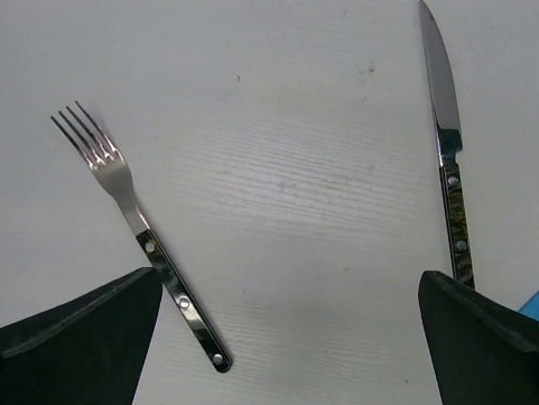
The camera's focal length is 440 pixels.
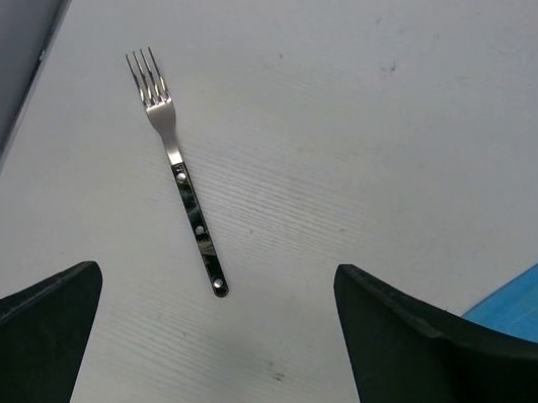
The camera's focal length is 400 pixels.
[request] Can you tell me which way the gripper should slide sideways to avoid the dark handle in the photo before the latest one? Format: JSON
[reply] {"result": "left"}
